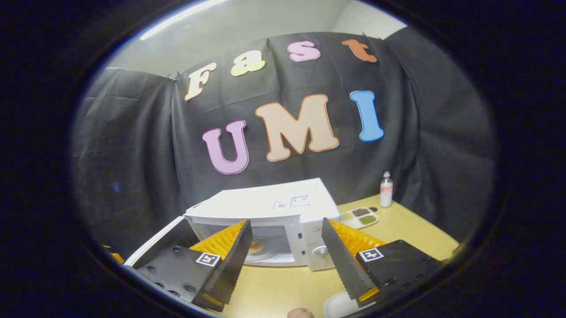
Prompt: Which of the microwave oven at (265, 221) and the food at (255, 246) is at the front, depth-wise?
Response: The microwave oven

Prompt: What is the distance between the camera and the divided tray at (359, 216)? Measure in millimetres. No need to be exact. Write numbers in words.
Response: Five hundred twenty-five millimetres

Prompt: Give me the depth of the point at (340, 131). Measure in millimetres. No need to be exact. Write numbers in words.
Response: Six hundred fifty-seven millimetres

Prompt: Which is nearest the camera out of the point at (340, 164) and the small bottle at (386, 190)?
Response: The small bottle at (386, 190)

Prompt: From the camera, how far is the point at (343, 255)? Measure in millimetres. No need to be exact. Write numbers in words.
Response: Seventy-five millimetres

